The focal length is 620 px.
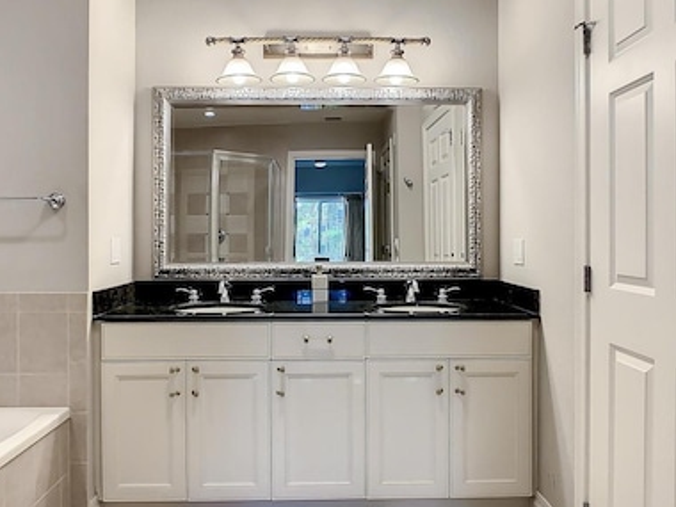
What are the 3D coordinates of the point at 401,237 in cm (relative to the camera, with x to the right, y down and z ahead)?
(31, -8, 310)

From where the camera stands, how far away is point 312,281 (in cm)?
301

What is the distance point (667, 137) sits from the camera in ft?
5.27

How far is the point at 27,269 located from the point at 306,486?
1.41 meters

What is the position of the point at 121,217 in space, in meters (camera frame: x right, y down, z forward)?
(-0.99, -0.16, 2.81)

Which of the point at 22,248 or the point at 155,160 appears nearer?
the point at 22,248

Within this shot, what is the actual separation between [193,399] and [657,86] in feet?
6.41

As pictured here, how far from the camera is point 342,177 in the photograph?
10.1ft

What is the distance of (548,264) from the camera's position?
95.5 inches

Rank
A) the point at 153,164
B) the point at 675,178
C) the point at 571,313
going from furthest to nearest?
the point at 153,164 → the point at 571,313 → the point at 675,178

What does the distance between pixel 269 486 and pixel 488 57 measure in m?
2.25

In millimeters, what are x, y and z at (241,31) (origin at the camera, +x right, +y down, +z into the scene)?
(-475, -1084, 3029)

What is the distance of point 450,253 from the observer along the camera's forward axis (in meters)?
3.08

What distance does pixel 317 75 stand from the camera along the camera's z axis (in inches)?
122

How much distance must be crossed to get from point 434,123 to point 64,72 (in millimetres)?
1704

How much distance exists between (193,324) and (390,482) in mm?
1032

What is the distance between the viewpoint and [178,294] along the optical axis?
3001mm

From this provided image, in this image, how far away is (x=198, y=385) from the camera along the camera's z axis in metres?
2.51

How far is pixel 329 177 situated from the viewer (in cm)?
309

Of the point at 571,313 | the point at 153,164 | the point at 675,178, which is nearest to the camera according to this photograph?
the point at 675,178

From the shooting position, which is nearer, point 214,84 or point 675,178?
point 675,178

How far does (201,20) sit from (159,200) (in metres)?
0.90
